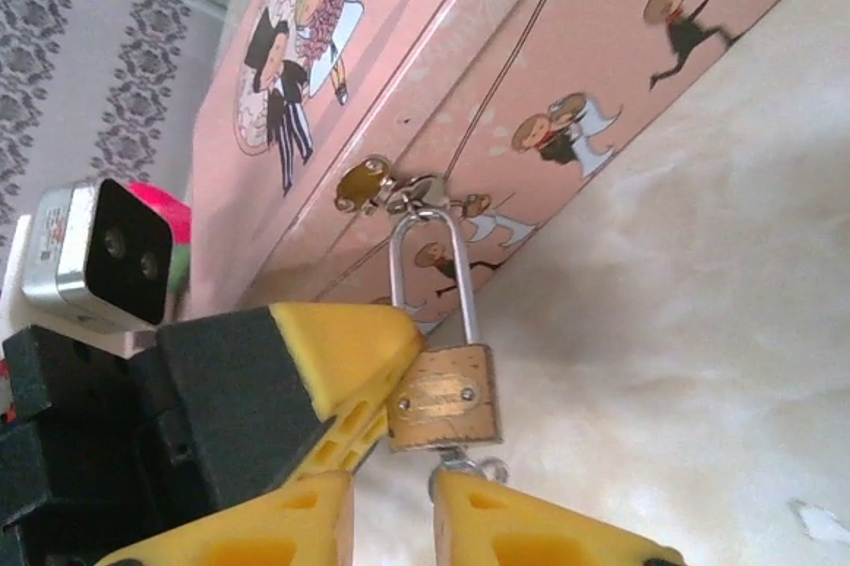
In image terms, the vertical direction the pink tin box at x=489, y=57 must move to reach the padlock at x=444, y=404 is down.
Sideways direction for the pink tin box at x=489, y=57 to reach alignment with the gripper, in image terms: left.
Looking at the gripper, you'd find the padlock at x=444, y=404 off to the right in this shot.
